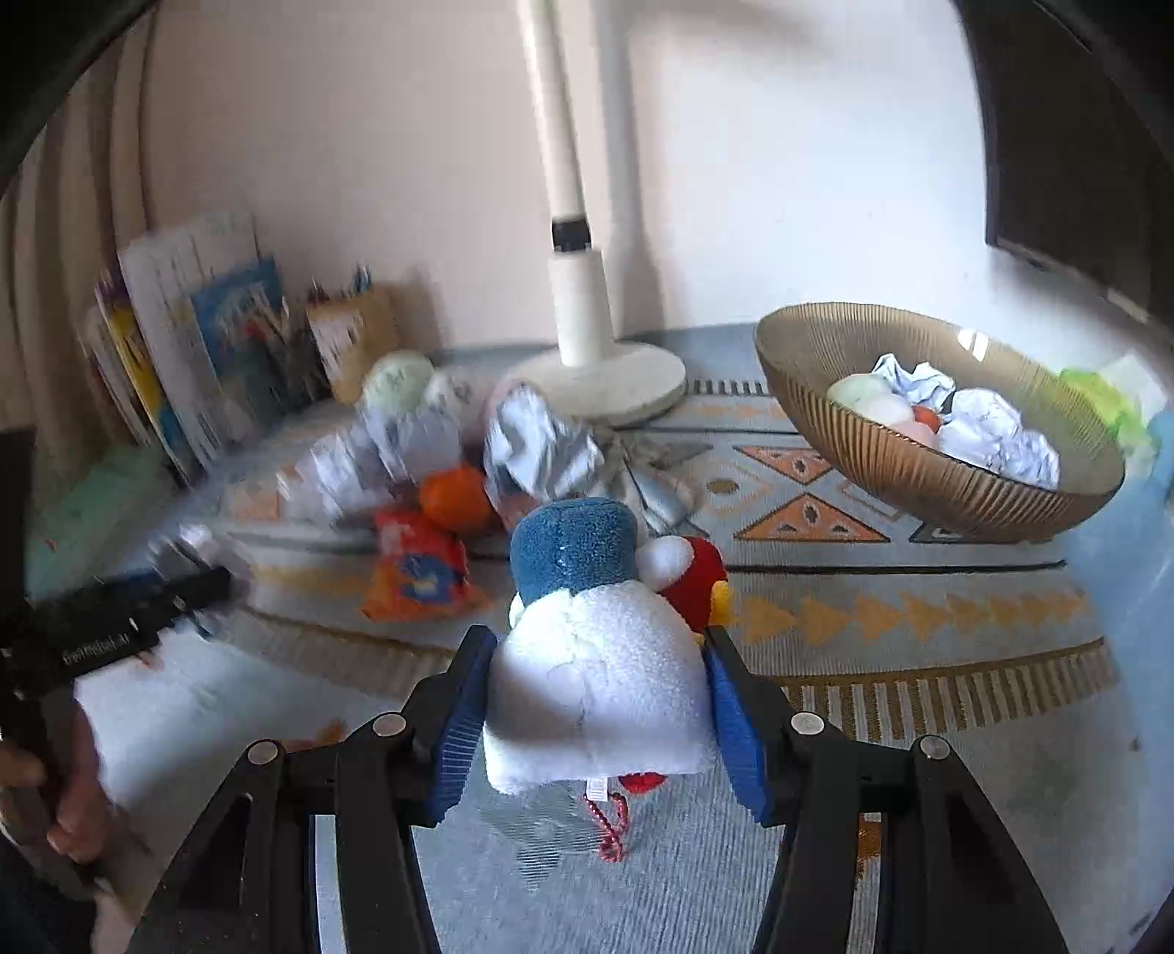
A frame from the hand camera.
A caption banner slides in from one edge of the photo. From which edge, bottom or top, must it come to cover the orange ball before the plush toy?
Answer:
Top.
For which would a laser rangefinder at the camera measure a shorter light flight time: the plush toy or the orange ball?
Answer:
The plush toy.
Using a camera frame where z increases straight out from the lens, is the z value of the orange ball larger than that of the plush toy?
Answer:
Yes.
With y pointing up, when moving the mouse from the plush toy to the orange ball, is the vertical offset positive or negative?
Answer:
Positive.
